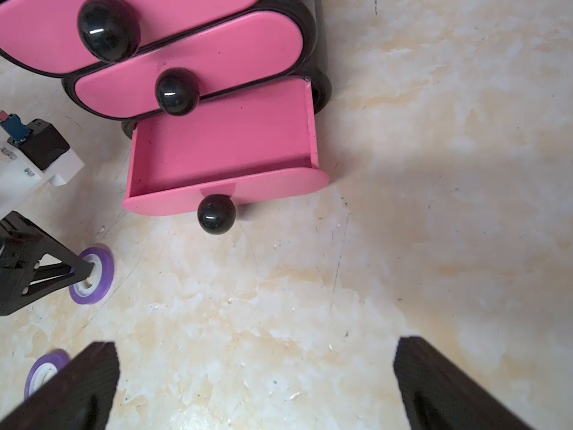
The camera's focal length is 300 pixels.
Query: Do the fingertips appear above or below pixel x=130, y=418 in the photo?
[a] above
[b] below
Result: a
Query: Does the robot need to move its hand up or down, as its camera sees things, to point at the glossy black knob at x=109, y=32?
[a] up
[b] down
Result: a
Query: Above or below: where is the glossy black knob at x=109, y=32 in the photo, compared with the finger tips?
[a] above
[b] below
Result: a
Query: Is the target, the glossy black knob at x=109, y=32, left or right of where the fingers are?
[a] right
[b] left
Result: b
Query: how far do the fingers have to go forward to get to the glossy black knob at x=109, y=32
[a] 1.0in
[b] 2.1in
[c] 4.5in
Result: c
